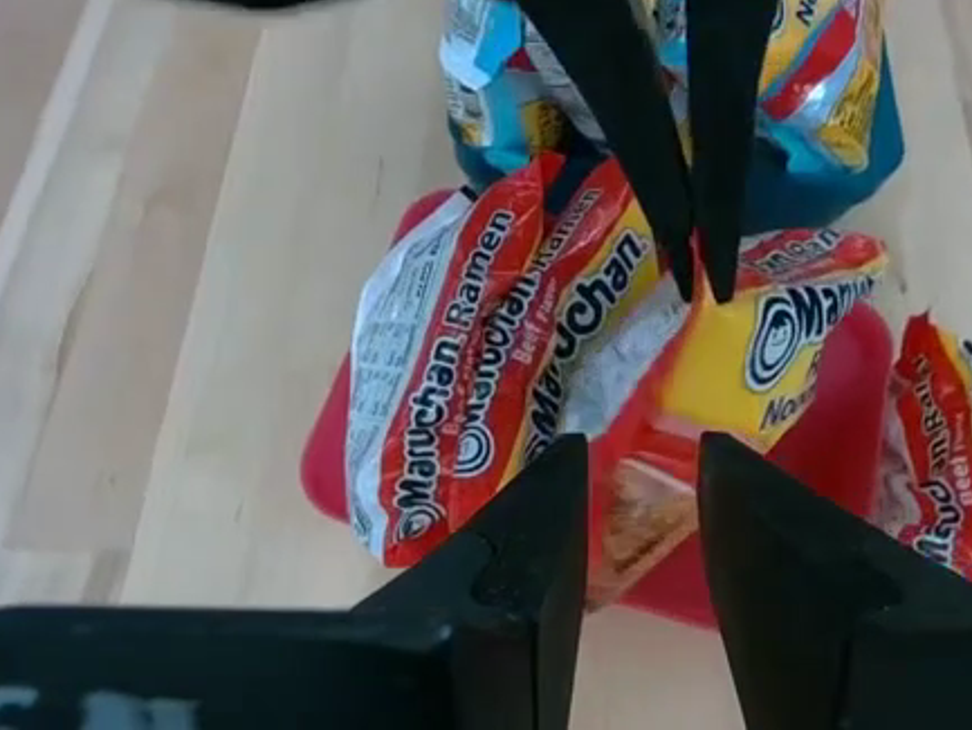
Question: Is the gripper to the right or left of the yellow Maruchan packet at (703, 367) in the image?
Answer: Left

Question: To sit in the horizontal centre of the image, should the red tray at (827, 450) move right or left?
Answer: Left

